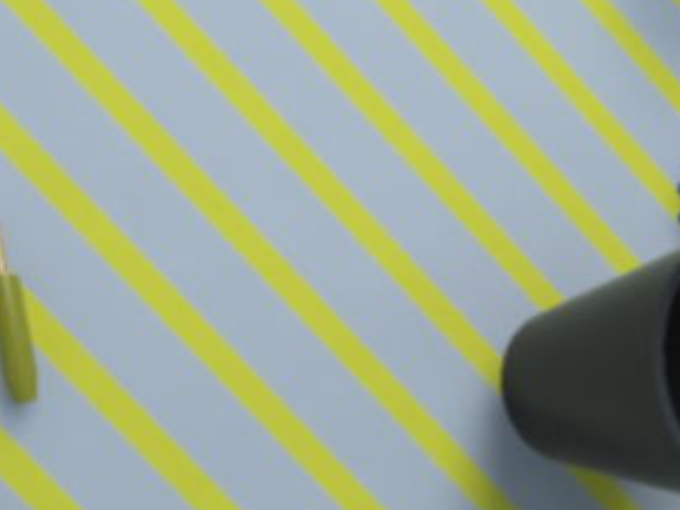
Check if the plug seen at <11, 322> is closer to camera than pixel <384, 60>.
yes
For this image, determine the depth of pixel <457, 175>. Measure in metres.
0.312
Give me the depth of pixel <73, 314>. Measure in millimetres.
246
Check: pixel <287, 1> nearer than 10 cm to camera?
no
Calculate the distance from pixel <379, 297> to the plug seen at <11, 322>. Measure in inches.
4.8
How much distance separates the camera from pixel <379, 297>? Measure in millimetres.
290
